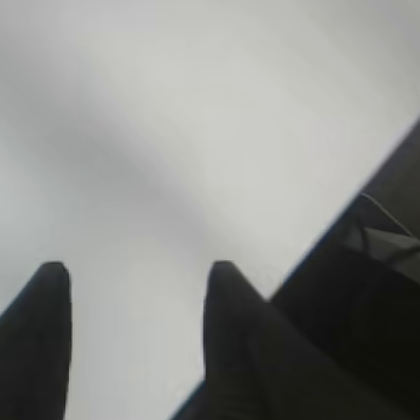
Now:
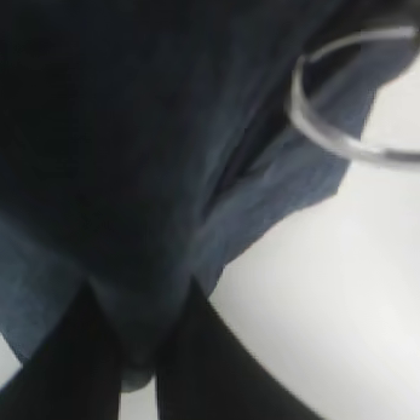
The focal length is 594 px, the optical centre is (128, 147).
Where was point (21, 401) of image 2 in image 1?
on the gripper
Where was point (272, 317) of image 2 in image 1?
out of view
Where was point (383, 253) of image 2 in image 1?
out of view
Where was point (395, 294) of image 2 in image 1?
out of view
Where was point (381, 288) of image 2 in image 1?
out of view
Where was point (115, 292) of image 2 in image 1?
on the gripper
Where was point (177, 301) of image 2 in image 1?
on the gripper
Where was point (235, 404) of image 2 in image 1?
on the gripper
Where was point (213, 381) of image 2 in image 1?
on the gripper
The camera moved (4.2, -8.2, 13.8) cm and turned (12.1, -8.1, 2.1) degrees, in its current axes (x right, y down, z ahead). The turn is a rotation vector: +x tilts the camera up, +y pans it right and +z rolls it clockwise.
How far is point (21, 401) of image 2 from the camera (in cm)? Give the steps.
Same point in image 1: it moves with the camera, so can't triangulate
Depth ~ 7.4 cm
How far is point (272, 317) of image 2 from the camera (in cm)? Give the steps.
Same point in image 1: out of view, so can't triangulate
Depth ~ 20.6 cm
